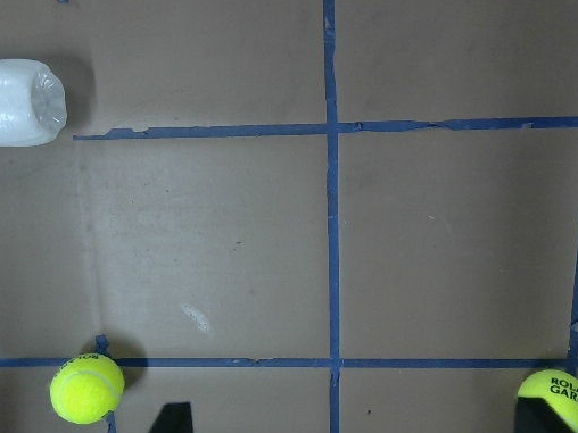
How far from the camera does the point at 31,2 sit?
49.5 centimetres

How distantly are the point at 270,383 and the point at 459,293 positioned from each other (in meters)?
0.216

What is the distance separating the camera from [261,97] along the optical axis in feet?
1.608

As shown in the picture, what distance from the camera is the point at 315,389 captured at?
54.8 cm

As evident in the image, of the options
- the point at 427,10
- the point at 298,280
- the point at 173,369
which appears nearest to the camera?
the point at 427,10

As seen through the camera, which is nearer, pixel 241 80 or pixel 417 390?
pixel 241 80

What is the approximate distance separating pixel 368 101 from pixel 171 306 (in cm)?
28.4

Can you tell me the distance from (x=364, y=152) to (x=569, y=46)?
0.202 m

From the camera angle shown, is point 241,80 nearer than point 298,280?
Yes

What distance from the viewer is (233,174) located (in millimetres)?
509

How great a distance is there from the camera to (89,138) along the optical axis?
51.7 cm

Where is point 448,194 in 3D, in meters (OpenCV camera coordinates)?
(0.151, -0.020, 0.490)

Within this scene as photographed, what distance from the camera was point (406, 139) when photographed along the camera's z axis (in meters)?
0.484

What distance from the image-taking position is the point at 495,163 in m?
0.480

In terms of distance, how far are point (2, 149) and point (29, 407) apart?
283 millimetres

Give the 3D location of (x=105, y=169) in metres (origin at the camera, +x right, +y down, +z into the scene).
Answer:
(-0.179, -0.045, 0.522)

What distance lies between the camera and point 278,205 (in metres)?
0.510

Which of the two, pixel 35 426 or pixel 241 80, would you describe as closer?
pixel 241 80

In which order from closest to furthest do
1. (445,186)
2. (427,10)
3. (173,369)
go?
(427,10) < (445,186) < (173,369)

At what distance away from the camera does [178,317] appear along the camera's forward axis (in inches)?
21.54

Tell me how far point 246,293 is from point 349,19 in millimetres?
280

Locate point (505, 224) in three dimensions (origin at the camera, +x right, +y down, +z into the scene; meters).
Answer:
(0.206, 0.008, 0.490)

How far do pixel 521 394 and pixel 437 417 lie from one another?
92 mm
